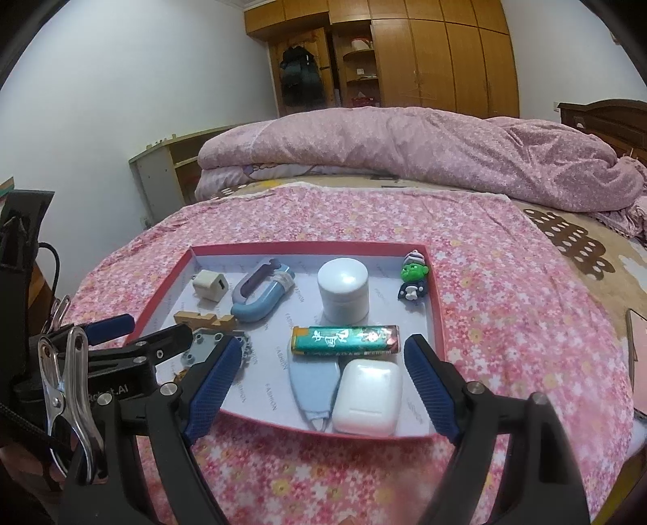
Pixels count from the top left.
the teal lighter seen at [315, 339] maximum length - 0.079 metres
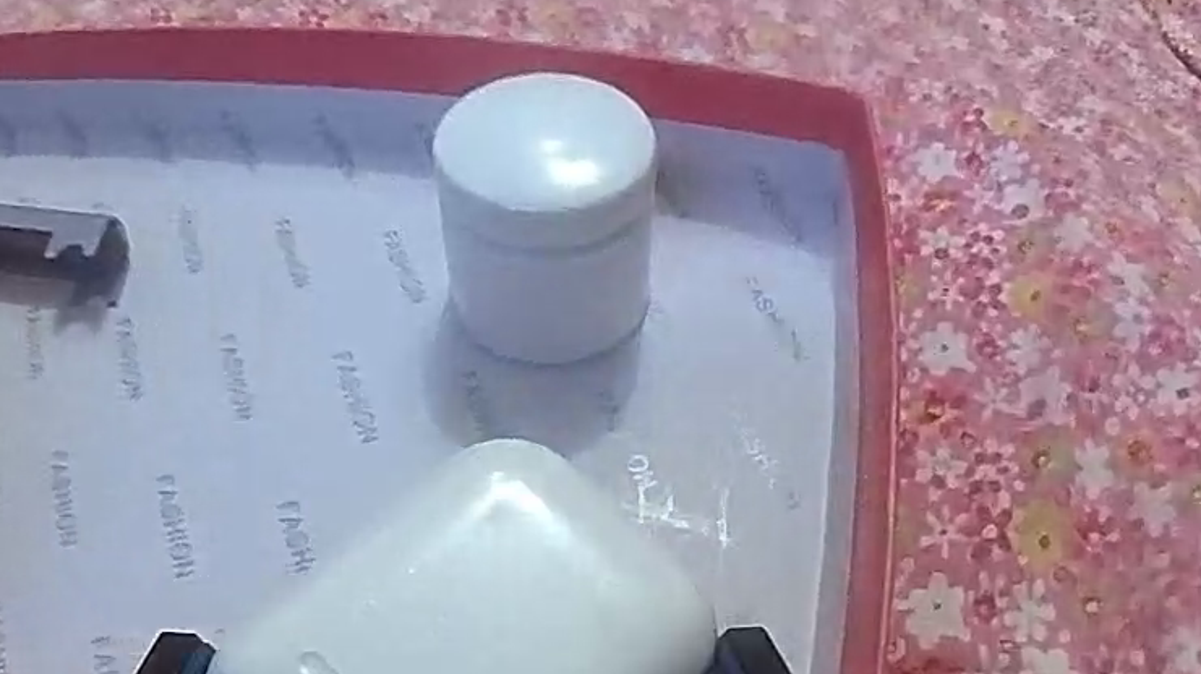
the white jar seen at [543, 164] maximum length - 0.056 metres
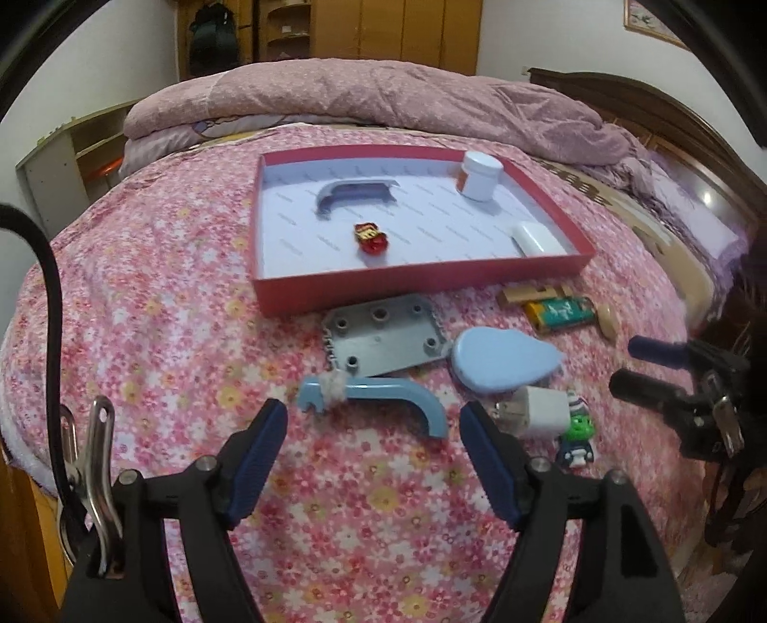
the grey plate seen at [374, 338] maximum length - 0.067 metres
